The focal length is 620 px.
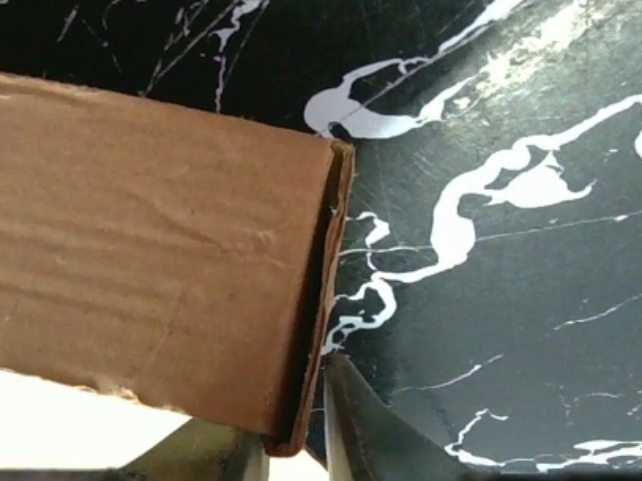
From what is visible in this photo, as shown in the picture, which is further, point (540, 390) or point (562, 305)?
point (540, 390)

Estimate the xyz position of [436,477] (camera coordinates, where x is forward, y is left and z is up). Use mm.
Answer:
(72, -14, -28)

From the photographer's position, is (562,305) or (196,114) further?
(562,305)

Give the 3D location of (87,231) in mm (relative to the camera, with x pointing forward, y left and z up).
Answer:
(97, 37, 1)

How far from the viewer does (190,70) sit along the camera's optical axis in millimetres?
147

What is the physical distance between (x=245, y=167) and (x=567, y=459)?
21.5 centimetres

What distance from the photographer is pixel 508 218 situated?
6.34 inches

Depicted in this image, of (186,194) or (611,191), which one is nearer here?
(186,194)

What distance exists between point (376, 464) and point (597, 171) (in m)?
0.099

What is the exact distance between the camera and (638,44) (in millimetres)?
122

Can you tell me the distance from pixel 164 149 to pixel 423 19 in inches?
2.34

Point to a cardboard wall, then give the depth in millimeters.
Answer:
(65,264), 95 millimeters

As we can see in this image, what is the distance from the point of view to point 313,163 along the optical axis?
0.340 ft

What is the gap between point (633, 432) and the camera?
0.227m

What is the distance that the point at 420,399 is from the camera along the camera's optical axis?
0.240 m

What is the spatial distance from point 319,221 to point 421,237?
0.077 m

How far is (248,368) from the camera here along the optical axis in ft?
0.297

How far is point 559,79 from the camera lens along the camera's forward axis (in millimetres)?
130
